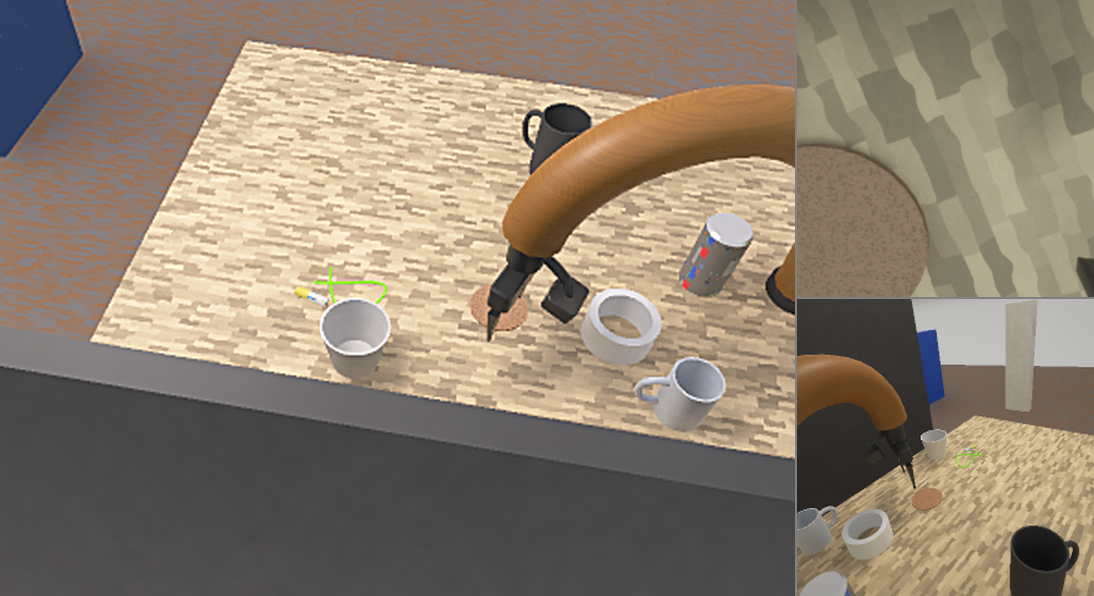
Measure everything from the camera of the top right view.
the coaster lateral offset relative to the gripper = left 42 mm
axial distance tip to the coaster = 44 mm
